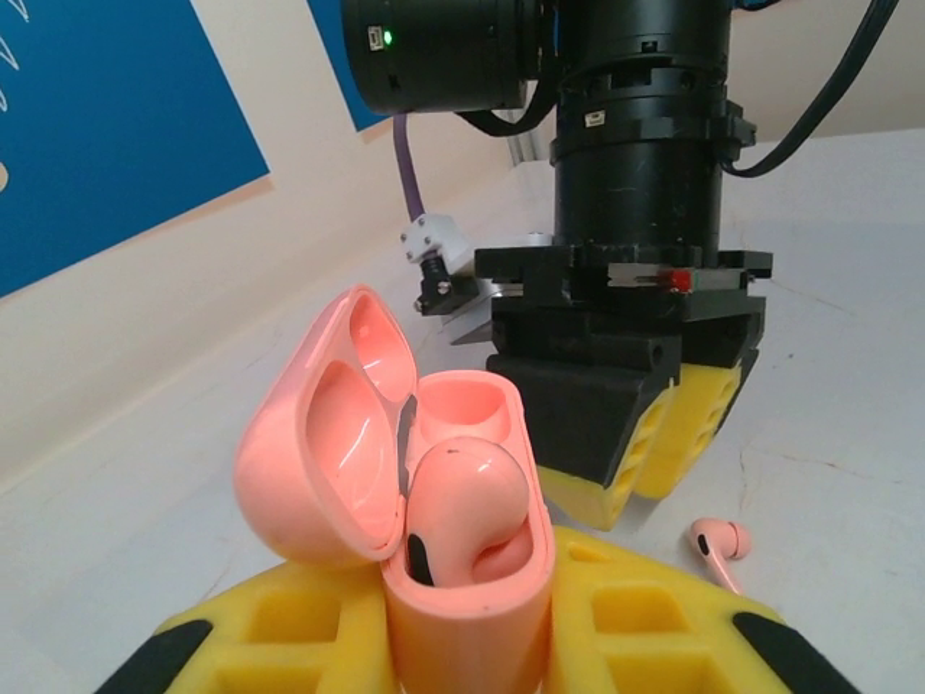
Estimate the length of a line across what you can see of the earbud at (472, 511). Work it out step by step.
Physical size ≈ 1.5 cm
Opposite edges: (406, 515), (528, 508)
Size in the image = √((528 − 406)² + (515 − 508)²) = 122 px
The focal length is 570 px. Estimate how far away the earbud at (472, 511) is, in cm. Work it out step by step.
Depth = focal length × physical size / size in the image = 570 × 1.5 / 122 = 7.0 cm
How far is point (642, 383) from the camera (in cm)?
16.0
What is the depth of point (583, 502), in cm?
18.4
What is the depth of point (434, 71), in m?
0.190
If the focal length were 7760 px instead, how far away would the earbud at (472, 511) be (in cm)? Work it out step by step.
Depth = focal length × physical size / size in the image = 7760 × 1.5 / 122 = 95.4 cm
